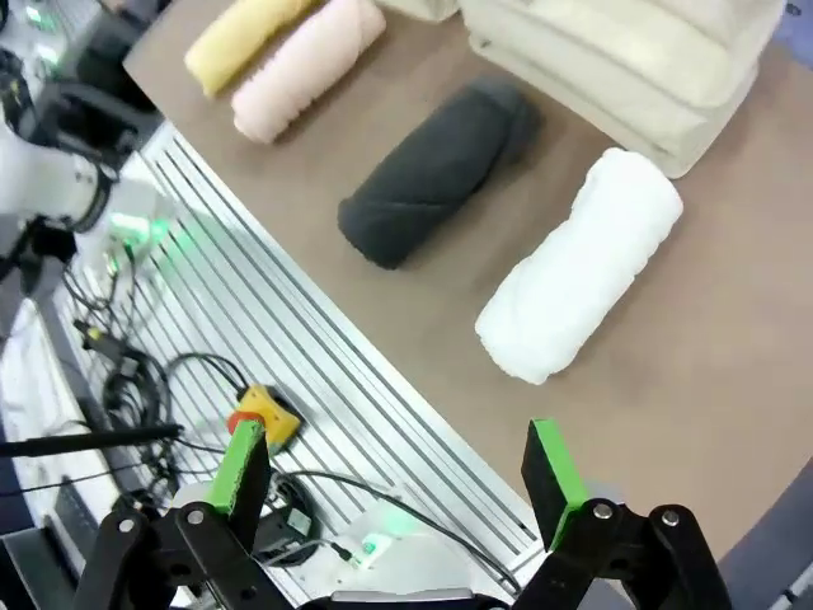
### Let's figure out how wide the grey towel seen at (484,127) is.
about 0.078m

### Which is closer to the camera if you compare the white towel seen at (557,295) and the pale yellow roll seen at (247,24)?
the white towel

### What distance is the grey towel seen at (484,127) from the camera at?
about 0.373m

